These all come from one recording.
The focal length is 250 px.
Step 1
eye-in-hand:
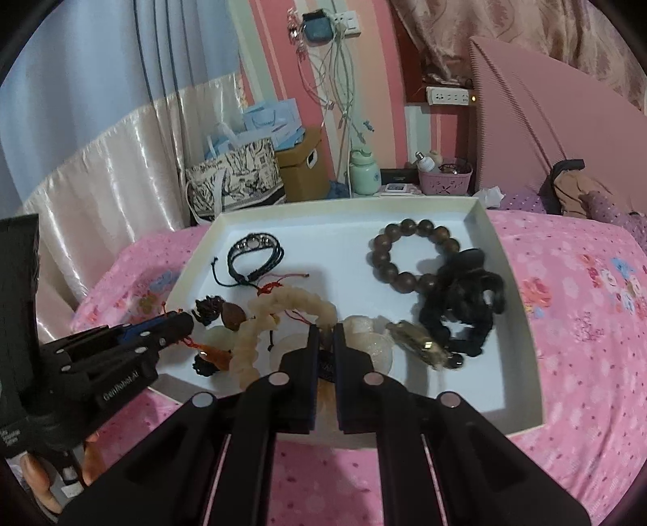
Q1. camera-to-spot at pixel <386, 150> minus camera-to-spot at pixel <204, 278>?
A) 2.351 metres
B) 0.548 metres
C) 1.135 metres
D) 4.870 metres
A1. B

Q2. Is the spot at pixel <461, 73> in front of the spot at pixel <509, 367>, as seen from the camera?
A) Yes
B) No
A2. B

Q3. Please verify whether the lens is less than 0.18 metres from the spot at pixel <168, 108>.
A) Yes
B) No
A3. B

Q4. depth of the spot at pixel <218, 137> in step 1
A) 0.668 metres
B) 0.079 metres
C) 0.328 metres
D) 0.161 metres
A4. A

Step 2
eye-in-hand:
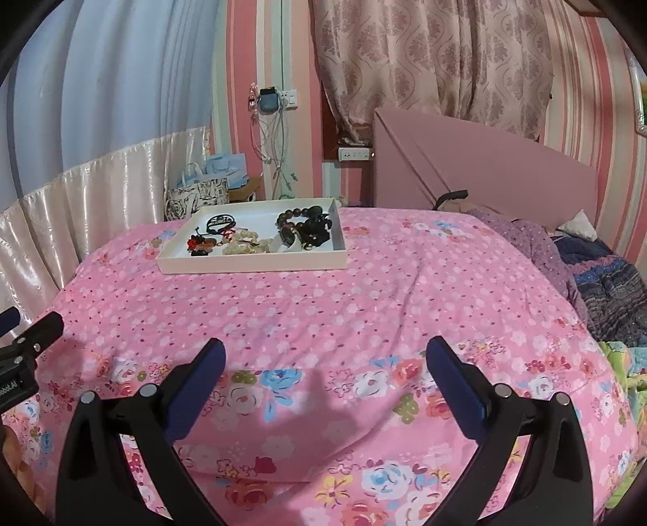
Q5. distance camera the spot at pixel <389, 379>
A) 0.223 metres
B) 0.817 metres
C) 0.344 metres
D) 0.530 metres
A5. A

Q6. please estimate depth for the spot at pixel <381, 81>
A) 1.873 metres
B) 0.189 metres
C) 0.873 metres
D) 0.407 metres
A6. C

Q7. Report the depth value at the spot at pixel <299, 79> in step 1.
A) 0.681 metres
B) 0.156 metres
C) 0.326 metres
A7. A

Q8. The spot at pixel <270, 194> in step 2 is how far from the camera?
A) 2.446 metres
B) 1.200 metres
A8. B

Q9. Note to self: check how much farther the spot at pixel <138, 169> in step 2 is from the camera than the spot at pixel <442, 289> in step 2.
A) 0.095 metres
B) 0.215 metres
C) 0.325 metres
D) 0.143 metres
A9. B

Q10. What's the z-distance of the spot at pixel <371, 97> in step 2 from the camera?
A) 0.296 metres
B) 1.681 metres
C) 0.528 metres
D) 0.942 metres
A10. D

